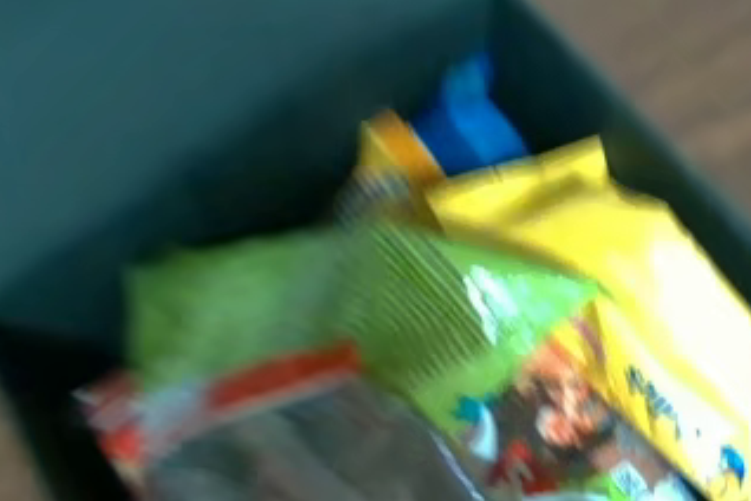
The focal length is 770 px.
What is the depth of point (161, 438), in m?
0.19
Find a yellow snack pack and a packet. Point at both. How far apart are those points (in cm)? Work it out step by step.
Yellow snack pack: pixel (671, 346), depth ≈ 19.7 cm
Packet: pixel (263, 450), depth ≈ 18.1 cm
Gap in the image plane ≈ 10.6 cm
Depth gap = 19.7 − 18.1 = 1.6 cm
Straight-line distance = √(gap in the image plane² + depth gap²) = √(10.6² + 1.6²) = 10.7 cm
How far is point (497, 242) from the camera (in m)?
0.21
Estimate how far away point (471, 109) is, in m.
0.26
